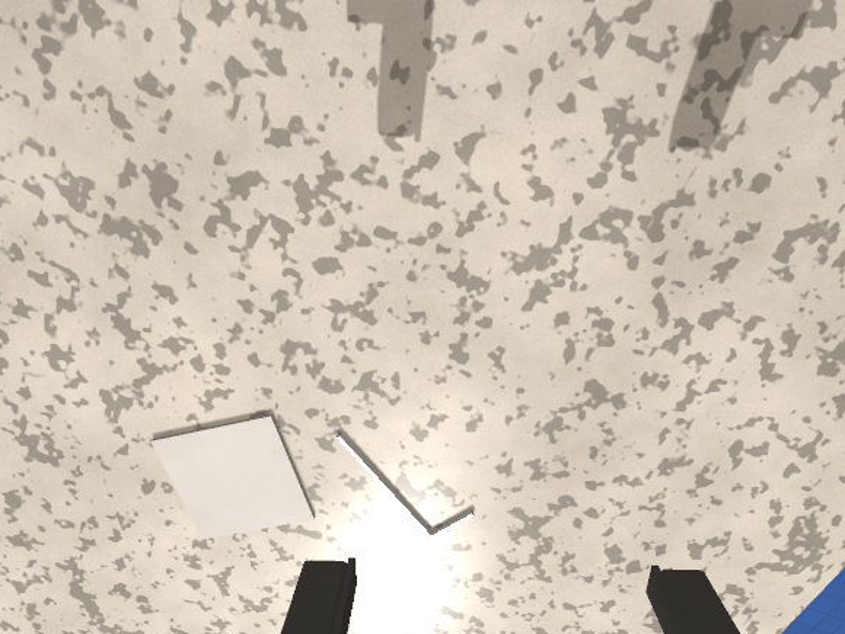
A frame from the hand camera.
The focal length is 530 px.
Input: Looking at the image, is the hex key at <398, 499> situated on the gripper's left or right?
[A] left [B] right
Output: A
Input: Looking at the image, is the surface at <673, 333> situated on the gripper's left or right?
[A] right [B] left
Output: A
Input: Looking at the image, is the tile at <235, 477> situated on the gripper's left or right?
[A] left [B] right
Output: A
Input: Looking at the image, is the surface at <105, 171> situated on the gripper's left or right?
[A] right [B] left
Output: B
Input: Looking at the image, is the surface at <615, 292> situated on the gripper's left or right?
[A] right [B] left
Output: A
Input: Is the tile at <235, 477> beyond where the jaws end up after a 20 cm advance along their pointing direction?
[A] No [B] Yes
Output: A
